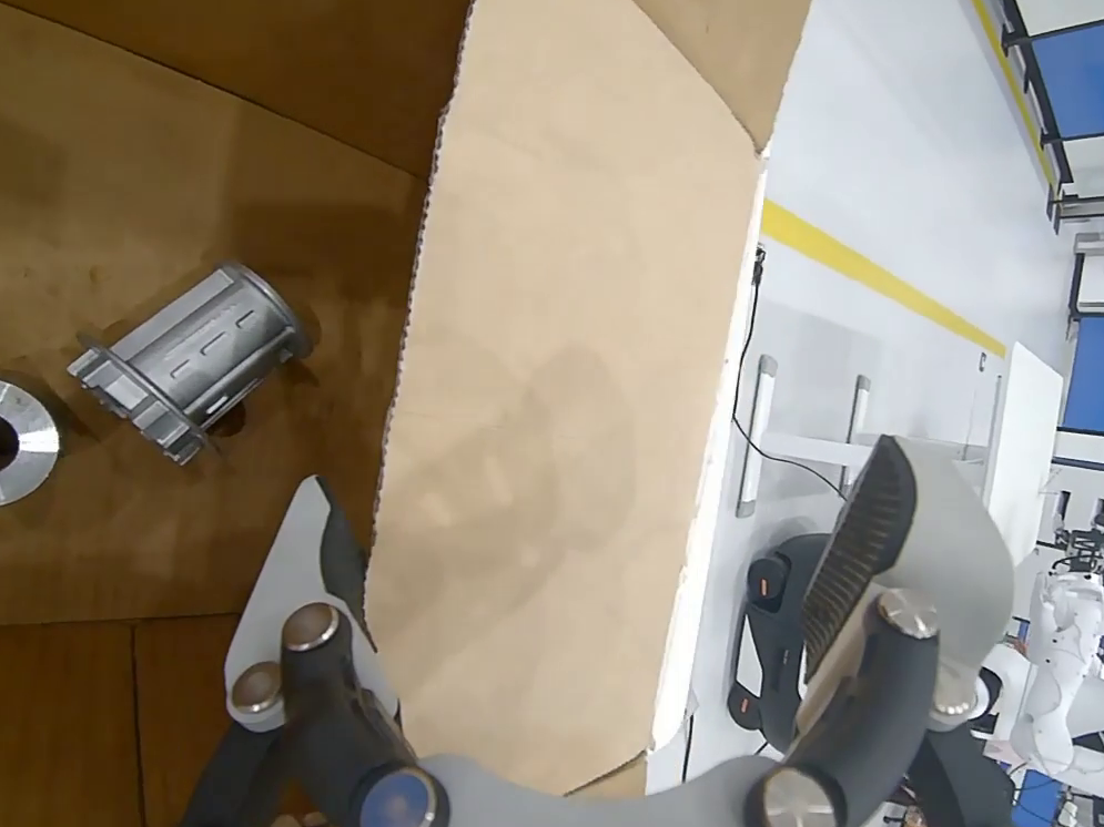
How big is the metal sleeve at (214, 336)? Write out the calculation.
Actual size ≈ 6.5 cm
Opposite edges: (123, 418), (271, 286)
Size in the image = √((271 − 123)² + (418 − 286)²) = 198 px
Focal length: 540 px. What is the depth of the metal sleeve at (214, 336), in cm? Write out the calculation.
Depth = focal length × actual size ÷ size in the image = 540 × 6.5 ÷ 198 = 17.7 cm
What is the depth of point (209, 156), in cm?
21.1
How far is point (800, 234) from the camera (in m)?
1.538
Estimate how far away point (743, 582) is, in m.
1.549
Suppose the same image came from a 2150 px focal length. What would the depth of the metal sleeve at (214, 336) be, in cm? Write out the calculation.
Depth = focal length × actual size ÷ size in the image = 2150 × 6.5 ÷ 198 = 70.6 cm
